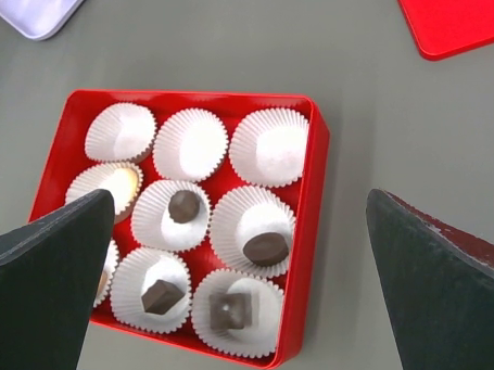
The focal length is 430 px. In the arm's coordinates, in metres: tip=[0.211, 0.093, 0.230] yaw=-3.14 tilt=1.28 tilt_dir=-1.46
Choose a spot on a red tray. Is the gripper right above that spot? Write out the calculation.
Red tray: at (67, 158)
Where the gripper would land: (332, 265)
Gap right in the picture ≈ -0.245 m
Gap up in the picture ≈ 0.103 m
Picture right, in the arm's axes = (cos(yaw), sin(yaw)) = (cos(-3.14), sin(-3.14)) = (-1.000, -0.002)
Picture up, in the arm's axes = (-sin(yaw), cos(yaw)) = (0.002, -1.000)
Move = gap right * picture right + gap up * picture up = -0.245 * (-1.000, -0.002) + 0.103 * (0.002, -1.000) = (0.245, -0.103) m
Goal = tip + move = (0.211, 0.093) + (0.245, -0.103) = (0.456, -0.010) m
Length of the move = sqrt(0.245^2 + (-0.103)^2) = 0.266 m
Lined up (within 0.02 m)? 0.266 >= 0.02, so no
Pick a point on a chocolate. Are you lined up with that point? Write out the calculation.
Chocolate: at (161, 296)
Where the gripper would land: (332, 265)
Gap right in the picture ≈ -0.140 m
Gap up in the picture ≈ -0.024 m
Picture right, in the arm's axes = (cos(yaw), sin(yaw)) = (cos(-3.14), sin(-3.14)) = (-1.000, -0.002)
Picture up, in the arm's axes = (-sin(yaw), cos(yaw)) = (0.002, -1.000)
Move = gap right * picture right + gap up * picture up = -0.140 * (-1.000, -0.002) + (-0.024) * (0.002, -1.000) = (0.140, 0.024) m
Goal = tip + move = (0.211, 0.093) + (0.140, 0.024) = (0.351, 0.117) m
Length of the move = sqrt(0.140^2 + 0.024^2) = 0.142 m
Lined up (within 0.02 m)? 0.142 >= 0.02, so no
